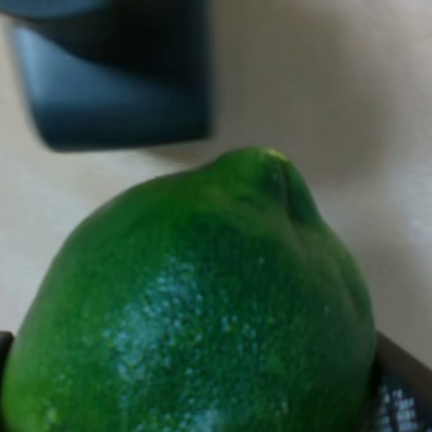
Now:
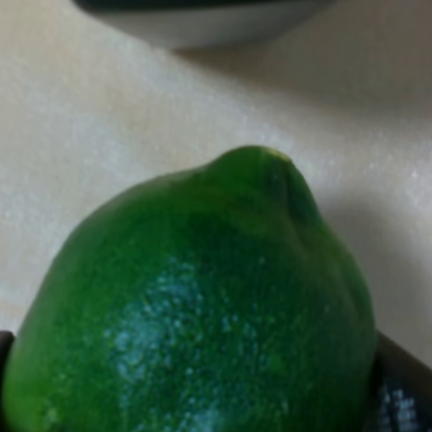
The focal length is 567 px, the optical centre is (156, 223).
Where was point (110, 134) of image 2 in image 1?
[90, 208]
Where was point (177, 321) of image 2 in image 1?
moved
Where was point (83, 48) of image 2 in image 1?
hidden
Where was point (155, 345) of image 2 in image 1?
moved
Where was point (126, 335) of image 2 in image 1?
moved
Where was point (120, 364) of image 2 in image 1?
moved
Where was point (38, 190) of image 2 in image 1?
[32, 253]
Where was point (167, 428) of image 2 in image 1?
moved
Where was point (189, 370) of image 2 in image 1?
moved
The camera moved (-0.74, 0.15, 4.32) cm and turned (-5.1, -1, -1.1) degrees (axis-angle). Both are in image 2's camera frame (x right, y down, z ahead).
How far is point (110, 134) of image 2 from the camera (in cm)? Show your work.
In image 1: (90, 208)
Lens distortion: small
With the camera's turn undone = (90, 208) rotated by (5.1, 1, 1.1) degrees = (100, 156)
Shift in y = 156 - 134 = 22 px
Pixels from centre = 156 - 223 = -67 px
Depth = (focal length * move down - pixels from centre * move ahead) / shift = (567 * 0.15 - (-67) * 4.32) / 22 = (85.05 - (-289.44)) / 22 = 374.49 / 22 = 17.0 cm
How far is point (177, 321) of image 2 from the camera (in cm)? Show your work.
In image 1: it moved, so can't triangulate
Depth by eye ~ 7.8 cm
